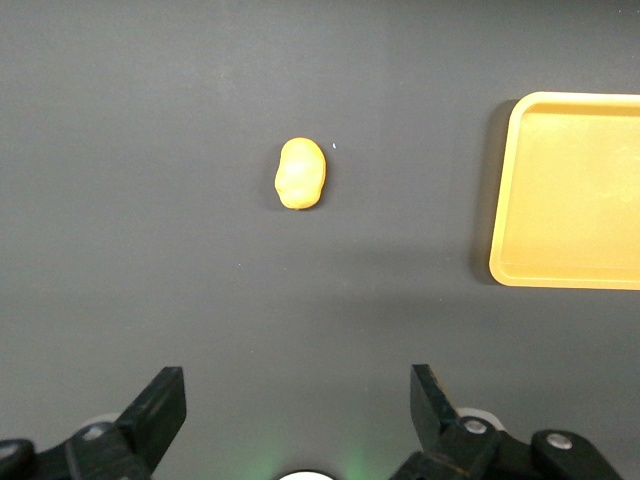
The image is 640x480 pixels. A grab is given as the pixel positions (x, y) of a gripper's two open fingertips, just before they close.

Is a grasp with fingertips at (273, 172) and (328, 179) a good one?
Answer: Yes

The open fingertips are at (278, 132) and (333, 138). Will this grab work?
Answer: No

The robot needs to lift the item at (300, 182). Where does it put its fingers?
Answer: [[272, 166], [331, 181]]

